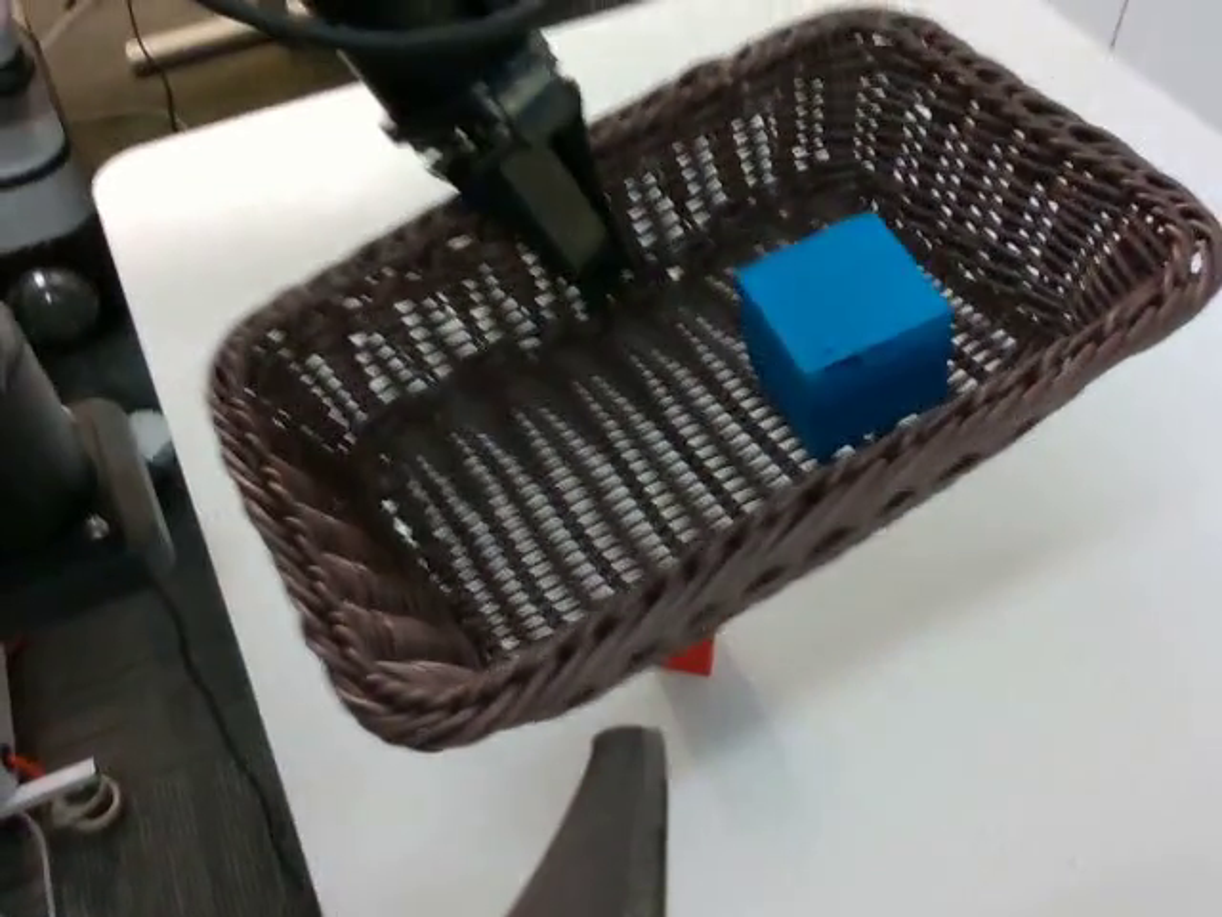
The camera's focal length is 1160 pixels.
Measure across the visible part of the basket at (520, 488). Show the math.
Actual span ≈ 33.6 cm
Opposite edges: (282, 579), (1104, 132)
Span in pixels = sqrt((1104 - 282)^2 + (579 - 132)^2) = 936 px
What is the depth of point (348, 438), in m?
0.485
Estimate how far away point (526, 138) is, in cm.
39.6
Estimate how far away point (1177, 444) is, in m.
0.646
